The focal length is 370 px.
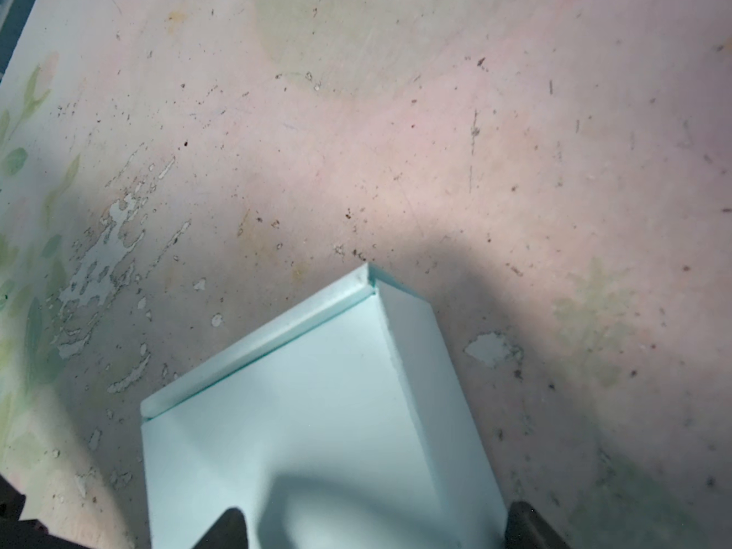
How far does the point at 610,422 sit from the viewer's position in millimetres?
101

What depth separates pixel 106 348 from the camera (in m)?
0.223

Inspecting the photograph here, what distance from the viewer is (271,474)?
9.6cm

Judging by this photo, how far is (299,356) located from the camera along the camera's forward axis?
0.100 meters

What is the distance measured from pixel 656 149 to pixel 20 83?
0.529m

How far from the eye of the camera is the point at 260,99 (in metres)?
0.207

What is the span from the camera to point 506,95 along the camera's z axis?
5.53 inches

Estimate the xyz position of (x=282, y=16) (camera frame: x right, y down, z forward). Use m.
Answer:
(-0.044, -0.128, 0.214)

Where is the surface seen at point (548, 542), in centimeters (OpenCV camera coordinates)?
(3.9, 5.3, 7.4)

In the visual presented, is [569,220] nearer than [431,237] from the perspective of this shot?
Yes

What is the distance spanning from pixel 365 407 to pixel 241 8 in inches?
9.40

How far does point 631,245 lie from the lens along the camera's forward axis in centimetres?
11.0

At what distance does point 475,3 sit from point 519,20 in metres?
0.021

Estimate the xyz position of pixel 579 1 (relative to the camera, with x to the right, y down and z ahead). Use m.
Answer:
(0.073, -0.087, 0.137)

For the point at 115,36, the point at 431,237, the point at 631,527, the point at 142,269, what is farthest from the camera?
the point at 115,36

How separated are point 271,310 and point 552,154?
0.124 meters

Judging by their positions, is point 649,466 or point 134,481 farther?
point 134,481

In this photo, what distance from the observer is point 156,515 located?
0.115 metres

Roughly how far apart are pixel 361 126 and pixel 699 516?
0.543ft

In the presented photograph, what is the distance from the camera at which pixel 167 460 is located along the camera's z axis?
11.8 cm

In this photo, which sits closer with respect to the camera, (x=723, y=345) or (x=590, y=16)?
(x=723, y=345)

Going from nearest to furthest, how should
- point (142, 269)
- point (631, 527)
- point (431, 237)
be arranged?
point (631, 527) → point (431, 237) → point (142, 269)

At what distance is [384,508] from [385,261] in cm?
8.6
